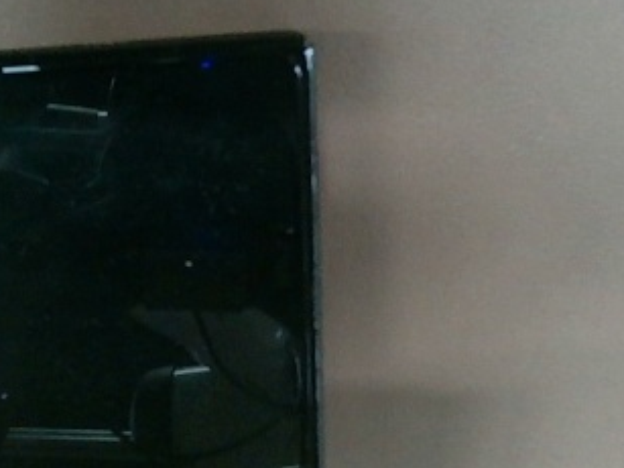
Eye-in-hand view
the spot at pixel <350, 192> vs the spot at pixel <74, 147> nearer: The spot at pixel <74, 147>
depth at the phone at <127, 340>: 144 millimetres
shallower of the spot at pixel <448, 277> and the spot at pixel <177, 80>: The spot at pixel <177, 80>
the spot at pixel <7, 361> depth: 143 millimetres
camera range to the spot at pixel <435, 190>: 157 millimetres
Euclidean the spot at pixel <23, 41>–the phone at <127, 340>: 58 millimetres
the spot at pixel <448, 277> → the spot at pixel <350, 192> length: 28 millimetres
